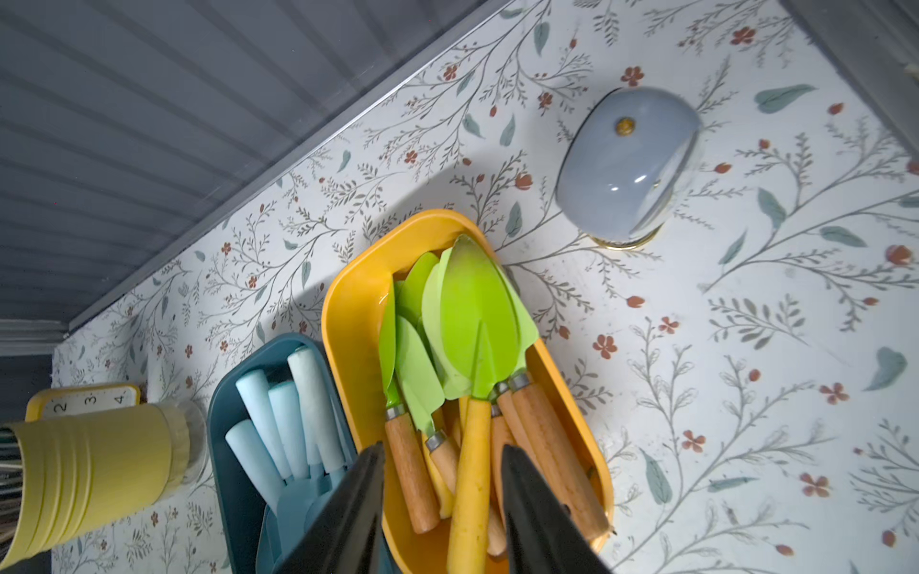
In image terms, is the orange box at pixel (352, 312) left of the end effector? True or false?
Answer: True
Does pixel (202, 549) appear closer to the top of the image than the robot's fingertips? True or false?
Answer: False
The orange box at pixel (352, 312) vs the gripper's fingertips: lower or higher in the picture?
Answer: Higher
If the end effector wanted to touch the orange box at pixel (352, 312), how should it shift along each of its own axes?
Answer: Left by 9.0 cm, down by 7.2 cm, forward by 19.7 cm
